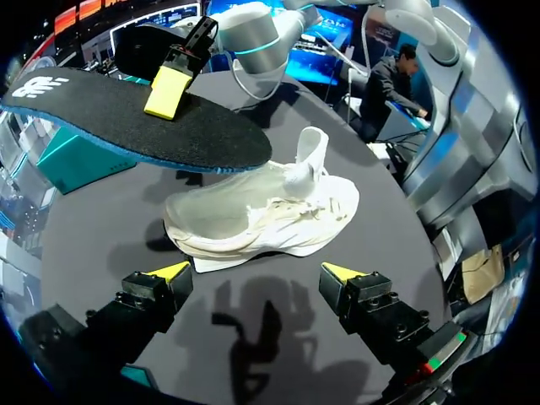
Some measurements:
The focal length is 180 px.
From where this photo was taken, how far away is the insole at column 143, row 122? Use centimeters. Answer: About 8 cm.
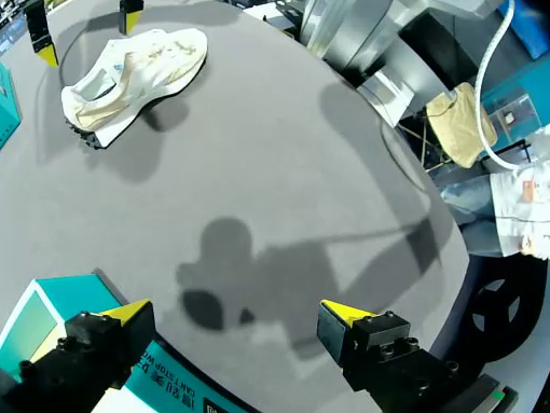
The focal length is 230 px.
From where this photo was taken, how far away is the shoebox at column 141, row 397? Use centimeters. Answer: About 12 cm.
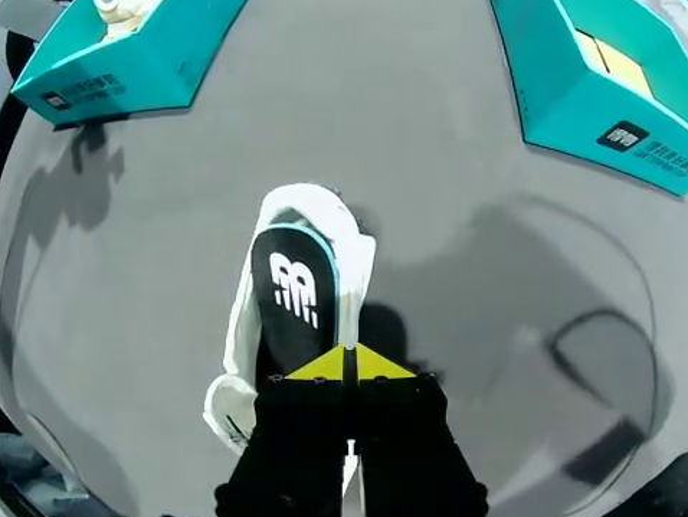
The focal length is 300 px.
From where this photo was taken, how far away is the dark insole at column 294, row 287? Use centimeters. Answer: About 20 cm.
